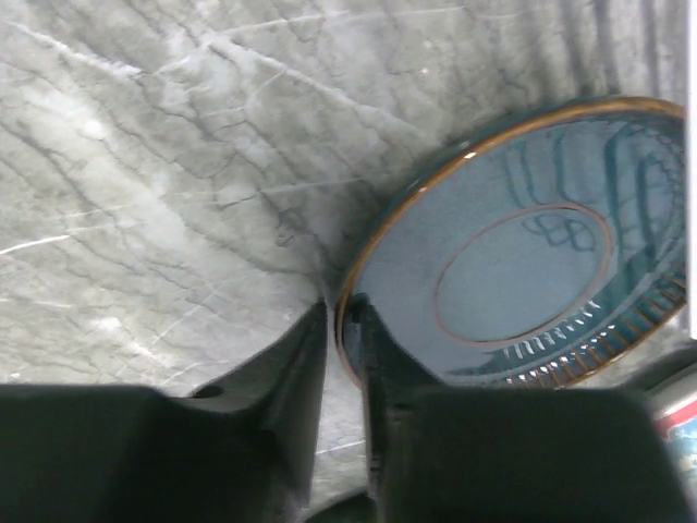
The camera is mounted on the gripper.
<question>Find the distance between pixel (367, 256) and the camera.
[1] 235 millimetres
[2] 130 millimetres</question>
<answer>2</answer>
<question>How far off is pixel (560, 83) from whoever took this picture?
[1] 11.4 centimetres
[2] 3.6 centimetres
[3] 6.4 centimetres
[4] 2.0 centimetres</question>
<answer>1</answer>
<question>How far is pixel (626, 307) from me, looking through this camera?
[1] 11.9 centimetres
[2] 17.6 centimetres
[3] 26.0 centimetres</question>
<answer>2</answer>
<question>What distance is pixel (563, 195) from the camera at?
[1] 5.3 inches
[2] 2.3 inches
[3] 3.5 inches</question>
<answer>1</answer>
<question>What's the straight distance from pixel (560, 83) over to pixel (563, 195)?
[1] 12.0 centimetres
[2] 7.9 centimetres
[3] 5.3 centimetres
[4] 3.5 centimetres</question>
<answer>4</answer>
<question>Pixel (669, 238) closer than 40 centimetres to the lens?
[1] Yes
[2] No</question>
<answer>1</answer>
